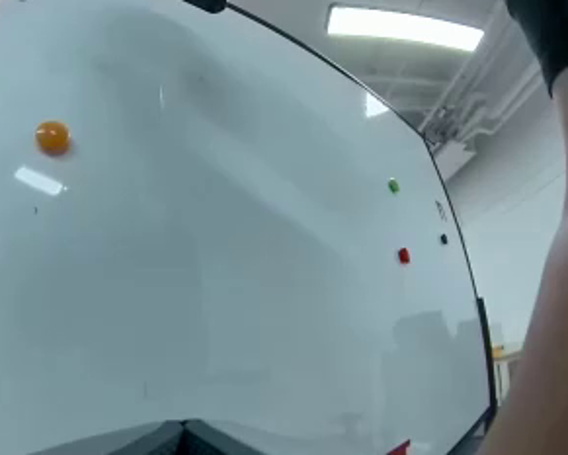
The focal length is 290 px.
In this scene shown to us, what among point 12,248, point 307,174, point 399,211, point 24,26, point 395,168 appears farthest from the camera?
point 395,168

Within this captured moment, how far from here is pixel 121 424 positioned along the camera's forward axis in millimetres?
161

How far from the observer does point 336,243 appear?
1.424 ft

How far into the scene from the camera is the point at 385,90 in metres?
3.25

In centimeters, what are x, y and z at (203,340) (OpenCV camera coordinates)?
(-6.5, 9.8, 23.6)

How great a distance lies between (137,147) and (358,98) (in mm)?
648

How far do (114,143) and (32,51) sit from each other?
155mm

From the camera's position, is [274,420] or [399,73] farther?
[399,73]

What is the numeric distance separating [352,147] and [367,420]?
1.541ft

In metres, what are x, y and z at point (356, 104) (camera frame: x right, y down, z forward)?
(0.182, -0.293, 0.733)

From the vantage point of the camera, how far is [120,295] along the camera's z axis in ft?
0.65

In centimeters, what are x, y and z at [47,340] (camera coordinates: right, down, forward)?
(-15.7, 7.8, 14.7)

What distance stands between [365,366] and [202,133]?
1.194ft

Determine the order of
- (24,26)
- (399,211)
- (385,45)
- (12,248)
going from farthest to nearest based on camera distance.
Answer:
(385,45), (399,211), (24,26), (12,248)

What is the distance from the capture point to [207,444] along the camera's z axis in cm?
7.8

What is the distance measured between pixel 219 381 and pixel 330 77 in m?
0.70

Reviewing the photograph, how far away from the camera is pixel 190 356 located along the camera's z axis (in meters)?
0.22

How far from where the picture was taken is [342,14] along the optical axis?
5.777ft

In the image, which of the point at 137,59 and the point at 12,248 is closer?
the point at 12,248

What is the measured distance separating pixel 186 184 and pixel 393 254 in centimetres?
40.6

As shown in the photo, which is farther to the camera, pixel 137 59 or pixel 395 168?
pixel 395 168

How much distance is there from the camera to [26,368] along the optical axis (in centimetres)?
12.9

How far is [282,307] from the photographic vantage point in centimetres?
31.6
